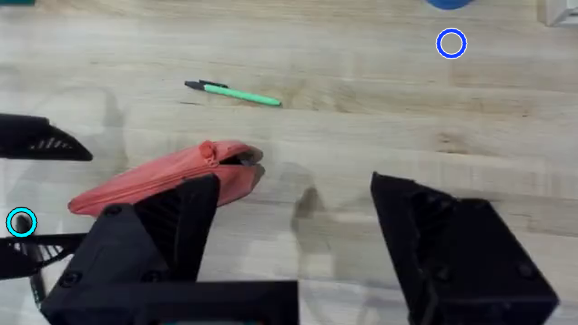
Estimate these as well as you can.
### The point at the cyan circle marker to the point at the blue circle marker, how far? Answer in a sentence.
The direct distance between the point at the cyan circle marker and the point at the blue circle marker works out to 668mm.

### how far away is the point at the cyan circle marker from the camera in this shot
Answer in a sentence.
The picture puts the point at the cyan circle marker at a depth of 496mm.

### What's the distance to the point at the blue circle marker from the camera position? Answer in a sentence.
The camera depth at the point at the blue circle marker is 451mm.

